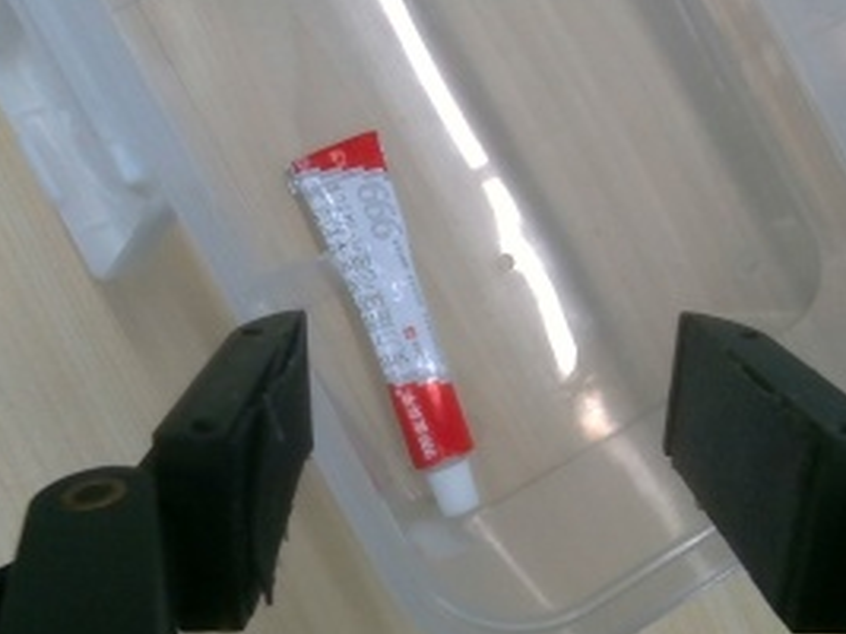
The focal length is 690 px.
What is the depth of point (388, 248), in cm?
22.7
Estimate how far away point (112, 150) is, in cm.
13.8
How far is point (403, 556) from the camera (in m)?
0.15
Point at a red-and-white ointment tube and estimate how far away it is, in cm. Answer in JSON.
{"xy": [340, 179], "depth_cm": 22.9}
